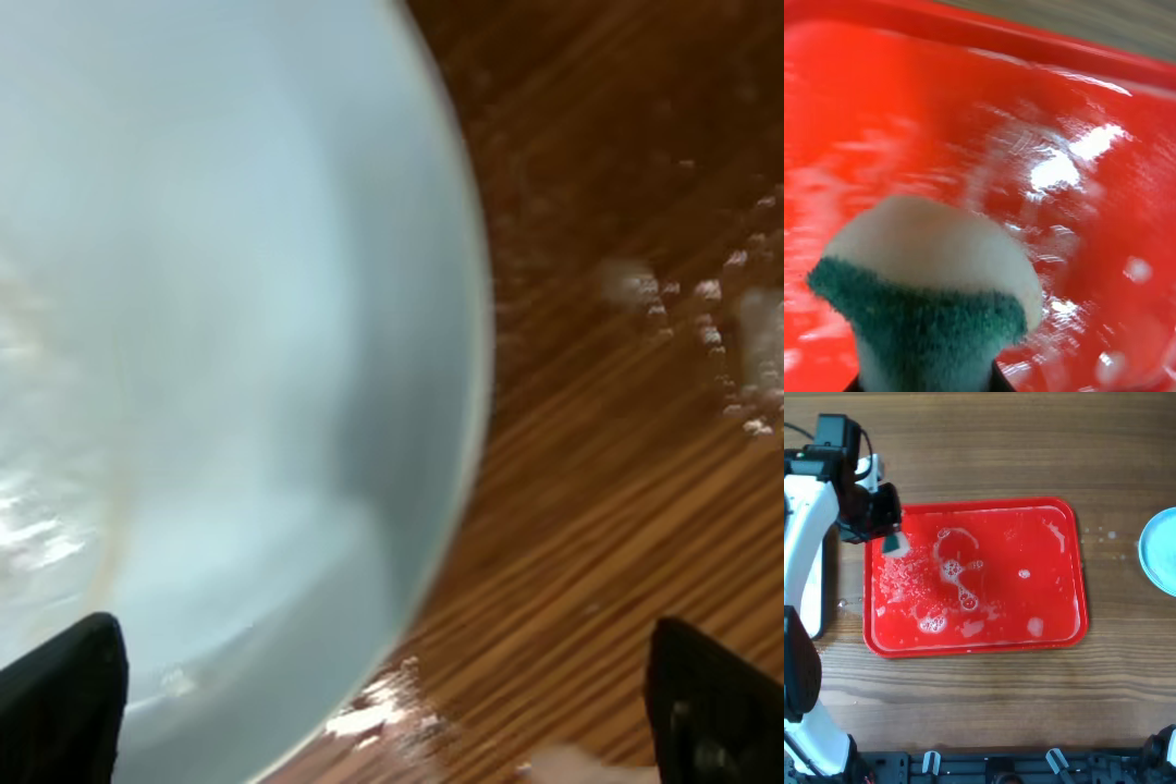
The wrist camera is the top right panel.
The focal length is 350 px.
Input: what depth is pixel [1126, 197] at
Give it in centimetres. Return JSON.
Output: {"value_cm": 27.5}
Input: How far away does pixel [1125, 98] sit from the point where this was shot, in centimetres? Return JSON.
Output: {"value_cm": 24.3}
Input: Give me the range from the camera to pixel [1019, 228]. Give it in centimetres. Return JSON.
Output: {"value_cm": 24.3}
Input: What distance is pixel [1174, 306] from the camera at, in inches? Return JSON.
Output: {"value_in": 13.8}
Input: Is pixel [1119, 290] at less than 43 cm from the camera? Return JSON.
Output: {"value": true}
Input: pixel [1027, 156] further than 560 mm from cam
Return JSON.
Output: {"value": false}
